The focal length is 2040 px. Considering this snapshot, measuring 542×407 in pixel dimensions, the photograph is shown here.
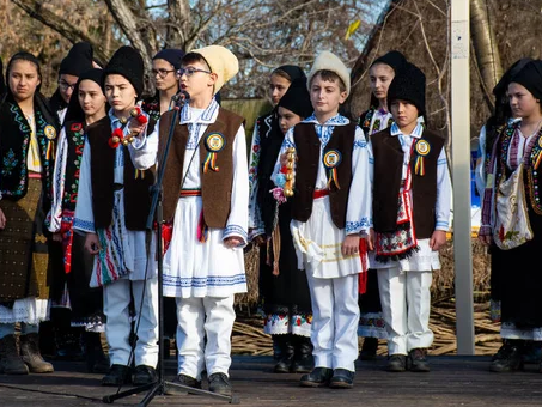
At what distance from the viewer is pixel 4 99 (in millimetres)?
12130

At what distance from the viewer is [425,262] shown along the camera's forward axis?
12101 mm

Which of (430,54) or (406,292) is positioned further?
(430,54)

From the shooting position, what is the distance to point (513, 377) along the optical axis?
11562mm

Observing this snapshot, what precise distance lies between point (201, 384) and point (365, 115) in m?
2.91

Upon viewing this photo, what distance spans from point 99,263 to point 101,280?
91mm

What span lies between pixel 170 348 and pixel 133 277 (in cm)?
344

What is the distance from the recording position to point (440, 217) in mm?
12254

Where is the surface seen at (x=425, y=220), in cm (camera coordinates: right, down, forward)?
(92, 10, 1223)

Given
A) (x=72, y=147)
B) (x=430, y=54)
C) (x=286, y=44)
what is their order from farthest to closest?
(x=286, y=44)
(x=430, y=54)
(x=72, y=147)

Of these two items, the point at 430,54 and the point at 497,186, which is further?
the point at 430,54

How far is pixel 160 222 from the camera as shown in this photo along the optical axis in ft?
30.6

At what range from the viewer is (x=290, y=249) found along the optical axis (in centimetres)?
1219

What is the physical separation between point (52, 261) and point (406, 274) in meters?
2.12

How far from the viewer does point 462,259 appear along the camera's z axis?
13.9 m

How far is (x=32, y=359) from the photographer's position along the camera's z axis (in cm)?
1200

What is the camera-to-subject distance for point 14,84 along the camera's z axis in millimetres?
12099

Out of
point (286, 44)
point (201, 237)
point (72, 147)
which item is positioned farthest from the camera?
point (286, 44)

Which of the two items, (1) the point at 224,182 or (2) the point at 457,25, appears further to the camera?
(2) the point at 457,25

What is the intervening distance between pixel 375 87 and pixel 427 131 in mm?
791

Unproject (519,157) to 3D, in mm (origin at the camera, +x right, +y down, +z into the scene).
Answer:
(1467, -272, 12078)

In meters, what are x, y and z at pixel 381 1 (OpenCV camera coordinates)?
(1.25, -2.28, 23.15)

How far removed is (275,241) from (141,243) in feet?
4.44
